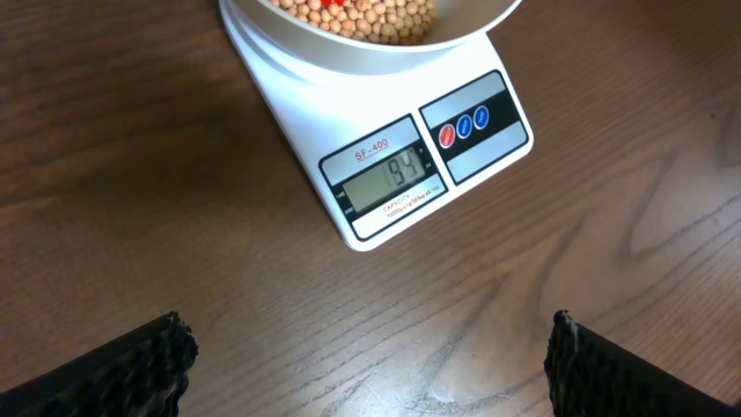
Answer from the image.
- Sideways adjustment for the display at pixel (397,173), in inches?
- Roughly 0.6 inches to the right for the display at pixel (397,173).
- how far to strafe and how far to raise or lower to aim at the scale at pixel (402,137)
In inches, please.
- Roughly 0.7 inches to the right and 0.4 inches up.
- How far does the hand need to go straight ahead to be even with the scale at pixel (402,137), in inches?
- The scale at pixel (402,137) is 6.2 inches ahead.
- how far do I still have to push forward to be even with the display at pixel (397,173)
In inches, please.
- Roughly 5.7 inches.
